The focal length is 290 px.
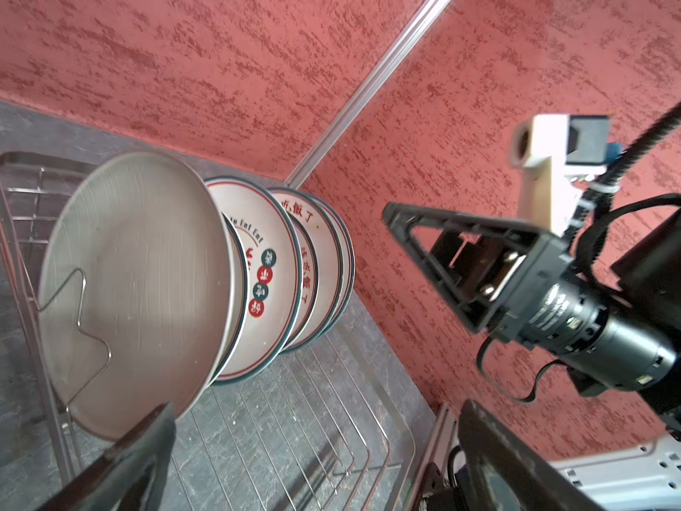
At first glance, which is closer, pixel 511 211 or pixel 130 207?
pixel 130 207

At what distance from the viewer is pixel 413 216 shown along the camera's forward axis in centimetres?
18.3

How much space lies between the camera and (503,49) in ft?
2.211

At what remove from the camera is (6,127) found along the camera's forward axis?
32.9cm

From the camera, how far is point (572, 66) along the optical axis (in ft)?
2.041

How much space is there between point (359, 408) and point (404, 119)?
66.1cm

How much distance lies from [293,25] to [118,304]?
565mm

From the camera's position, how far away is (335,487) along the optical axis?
372mm

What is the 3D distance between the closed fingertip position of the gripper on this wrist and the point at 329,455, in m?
0.368

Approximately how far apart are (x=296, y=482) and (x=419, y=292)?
52.8 centimetres

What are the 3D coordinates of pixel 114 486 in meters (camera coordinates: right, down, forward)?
(-0.053, 0.051, 0.063)

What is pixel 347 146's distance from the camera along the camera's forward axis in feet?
2.819

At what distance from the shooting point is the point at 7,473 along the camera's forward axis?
18.5cm

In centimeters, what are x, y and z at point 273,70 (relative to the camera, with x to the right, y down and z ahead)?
(-14.3, -36.4, 59.3)

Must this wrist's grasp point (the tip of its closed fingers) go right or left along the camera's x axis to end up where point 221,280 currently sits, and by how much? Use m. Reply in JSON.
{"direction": "left", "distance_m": 0.071}

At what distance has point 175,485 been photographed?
0.252m

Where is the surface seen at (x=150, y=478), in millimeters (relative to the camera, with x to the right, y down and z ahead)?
(-55, 60, 78)

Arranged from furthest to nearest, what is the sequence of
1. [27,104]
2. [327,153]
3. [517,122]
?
[327,153], [517,122], [27,104]

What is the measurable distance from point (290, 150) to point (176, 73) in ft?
1.239

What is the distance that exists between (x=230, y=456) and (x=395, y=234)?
28.9cm

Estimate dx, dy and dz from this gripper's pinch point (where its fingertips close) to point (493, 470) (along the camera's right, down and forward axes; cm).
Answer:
(5.0, 0.5, -1.1)

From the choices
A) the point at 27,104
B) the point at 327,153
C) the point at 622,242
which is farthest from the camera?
the point at 327,153

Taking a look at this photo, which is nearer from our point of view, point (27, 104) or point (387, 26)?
point (27, 104)

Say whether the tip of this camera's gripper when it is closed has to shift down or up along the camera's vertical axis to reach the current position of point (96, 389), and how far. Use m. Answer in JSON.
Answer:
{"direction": "down", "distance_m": 0.042}

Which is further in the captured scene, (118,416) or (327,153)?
(327,153)

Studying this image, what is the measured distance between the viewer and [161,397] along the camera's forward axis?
0.610ft

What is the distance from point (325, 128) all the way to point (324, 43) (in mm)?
241
